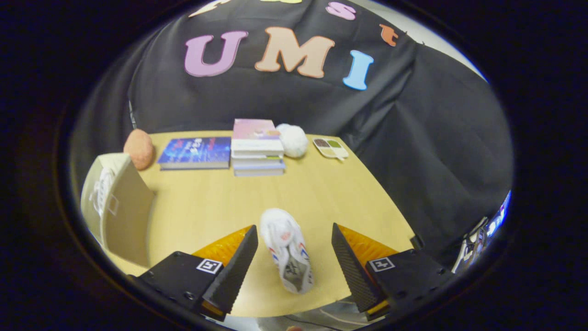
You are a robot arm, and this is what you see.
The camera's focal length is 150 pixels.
Between the white shoe at 287,248 and the blue book at 196,152, the one closer to the camera is the white shoe.
The distance from the camera to the white fluffy ball at 293,140 is 51.5 centimeters.
Seen from the camera, of the small palette tray at 330,148 and the wooden table at 321,193 the further one is the small palette tray.
The 3D distance between the blue book at 196,152 and the wooden table at 321,193 comes to 44.6 centimeters.
The spot at 415,240 has a depth from the camera of 33.0 centimeters.
Relative to the camera, the spot at 219,128 sits at a depth of 70.7 centimeters.
The camera is separated from the spot at 331,65 by 59.1 centimeters.
In this image, the depth of the spot at 222,258 is roughly 7.7 centimeters.
